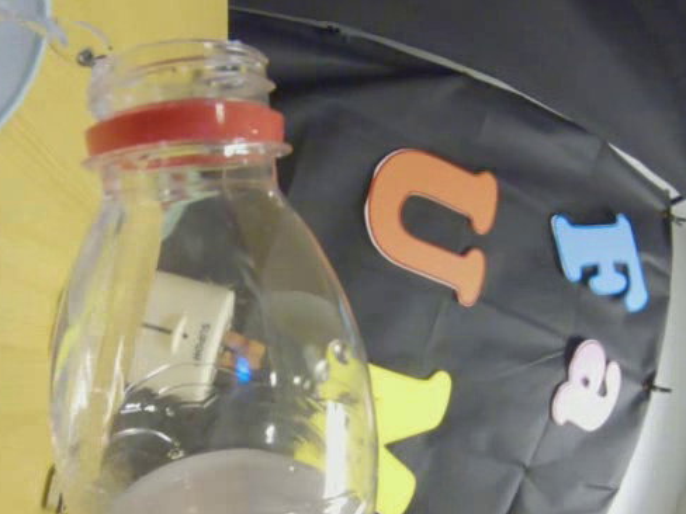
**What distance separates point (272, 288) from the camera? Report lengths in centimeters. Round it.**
8 cm

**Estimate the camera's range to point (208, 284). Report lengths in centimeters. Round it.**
7 cm

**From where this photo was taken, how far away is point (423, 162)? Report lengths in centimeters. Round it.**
103 cm

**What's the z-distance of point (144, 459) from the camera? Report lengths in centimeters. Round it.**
7 cm

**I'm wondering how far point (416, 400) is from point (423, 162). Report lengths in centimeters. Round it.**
59 cm

